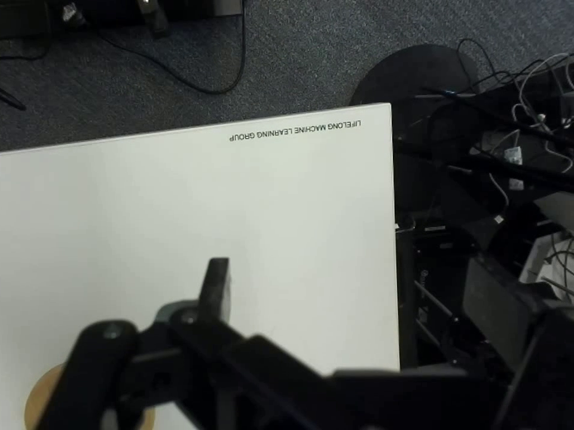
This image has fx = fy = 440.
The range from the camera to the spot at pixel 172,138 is 50.0 cm.
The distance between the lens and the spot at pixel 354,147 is 54.3 cm.
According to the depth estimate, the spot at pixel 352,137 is 53.9 cm from the camera.
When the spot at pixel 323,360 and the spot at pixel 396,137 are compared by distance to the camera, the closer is the spot at pixel 323,360.
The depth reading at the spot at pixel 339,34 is 127.3 cm.
